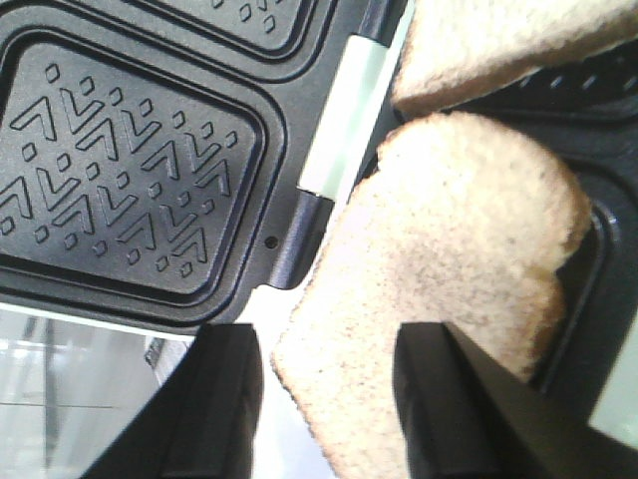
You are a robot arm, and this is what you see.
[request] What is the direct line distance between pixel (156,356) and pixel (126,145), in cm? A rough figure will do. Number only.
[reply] 43
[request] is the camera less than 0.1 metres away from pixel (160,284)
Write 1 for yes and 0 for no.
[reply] 0
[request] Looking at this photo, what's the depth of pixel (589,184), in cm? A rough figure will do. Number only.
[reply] 14
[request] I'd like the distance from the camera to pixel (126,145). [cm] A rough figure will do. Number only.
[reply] 22
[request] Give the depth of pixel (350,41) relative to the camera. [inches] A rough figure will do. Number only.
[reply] 9
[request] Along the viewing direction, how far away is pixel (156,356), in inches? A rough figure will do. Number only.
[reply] 23
